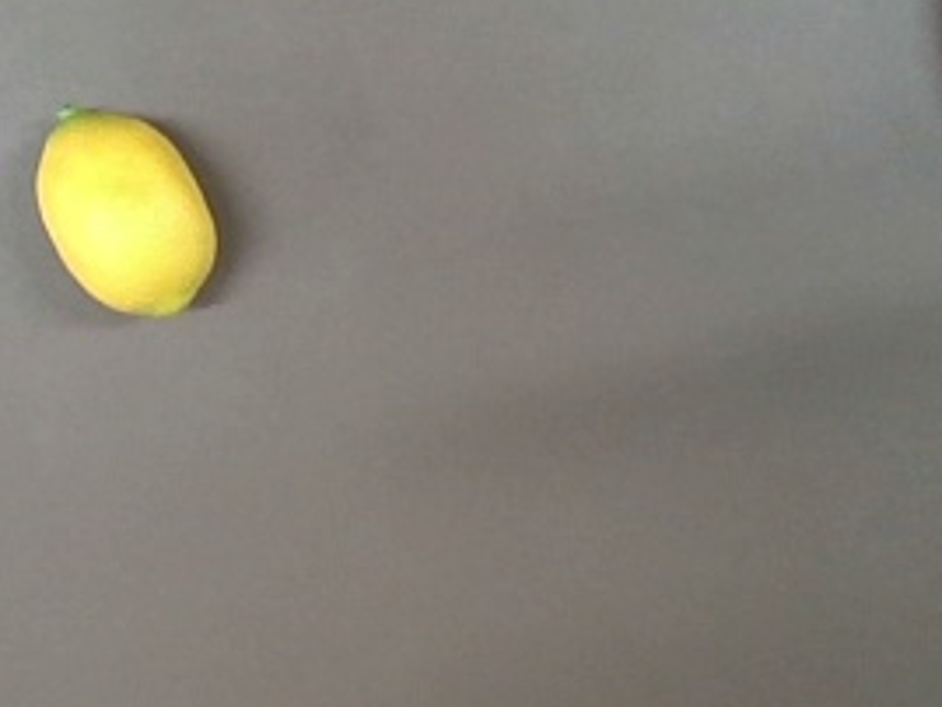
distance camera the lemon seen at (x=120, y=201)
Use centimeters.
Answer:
52.4
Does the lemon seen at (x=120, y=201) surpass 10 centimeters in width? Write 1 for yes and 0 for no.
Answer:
0
